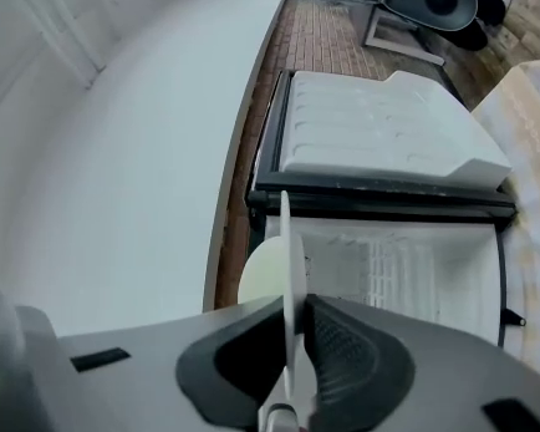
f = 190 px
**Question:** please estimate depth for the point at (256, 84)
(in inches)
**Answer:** 35.8 in

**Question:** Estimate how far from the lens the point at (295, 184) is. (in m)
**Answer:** 0.209 m

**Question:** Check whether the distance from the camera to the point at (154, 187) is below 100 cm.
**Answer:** Yes

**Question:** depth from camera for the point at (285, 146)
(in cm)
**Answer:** 25.6 cm

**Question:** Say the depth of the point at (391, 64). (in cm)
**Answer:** 94.7 cm

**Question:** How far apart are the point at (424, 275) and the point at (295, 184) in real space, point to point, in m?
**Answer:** 0.424 m

